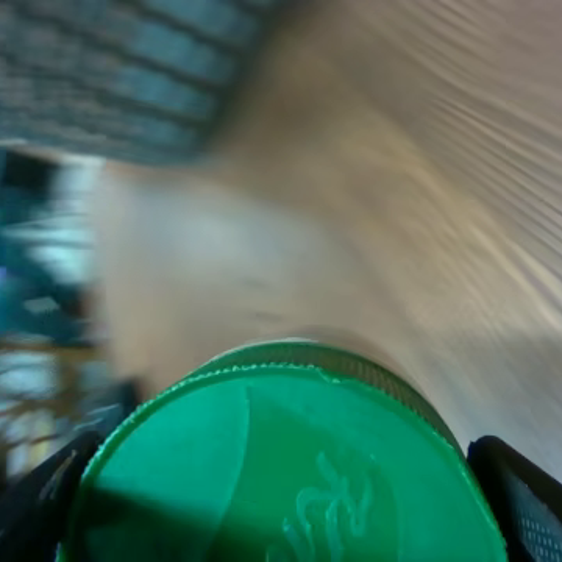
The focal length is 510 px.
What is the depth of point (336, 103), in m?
0.369
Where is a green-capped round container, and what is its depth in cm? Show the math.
Position in the image: (286, 459)
Opposite edges: (98, 451), (460, 450)
Size in pixels = sqrt((460 - 98)**2 + (451 - 450)**2) = 362 px
Actual size ~ 5.9 cm
Distance from the camera = focal length * actual size / size in pixels = 510 * 5.9 / 362 = 8.3 cm
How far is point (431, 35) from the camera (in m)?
0.314
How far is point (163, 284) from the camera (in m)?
0.519
